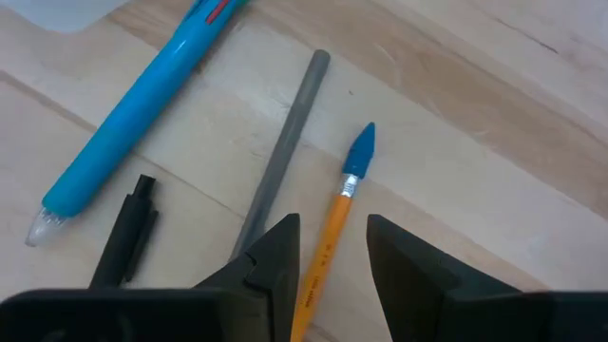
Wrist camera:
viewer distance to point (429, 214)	14.1cm
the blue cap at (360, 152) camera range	13.8cm
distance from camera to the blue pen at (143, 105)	12.6cm
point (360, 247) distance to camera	13.6cm
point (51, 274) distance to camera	12.3cm
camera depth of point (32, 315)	3.6cm
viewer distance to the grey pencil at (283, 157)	13.8cm
